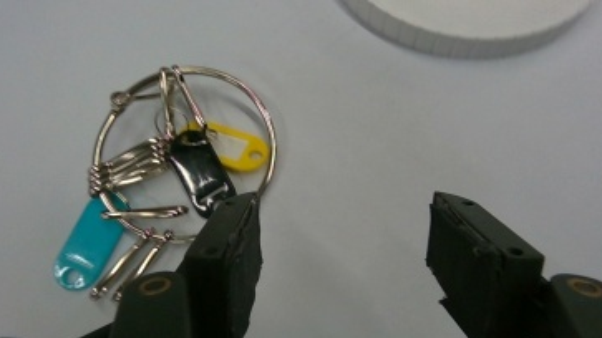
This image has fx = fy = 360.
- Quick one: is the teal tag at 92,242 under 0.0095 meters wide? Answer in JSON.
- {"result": false}
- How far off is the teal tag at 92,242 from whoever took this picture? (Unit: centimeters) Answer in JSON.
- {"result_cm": 16.8}
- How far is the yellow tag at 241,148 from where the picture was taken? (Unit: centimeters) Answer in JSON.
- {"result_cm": 18.5}
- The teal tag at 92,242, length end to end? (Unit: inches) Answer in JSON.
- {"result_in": 1.3}
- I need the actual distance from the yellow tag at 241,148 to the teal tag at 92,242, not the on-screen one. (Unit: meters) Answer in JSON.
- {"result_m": 0.083}
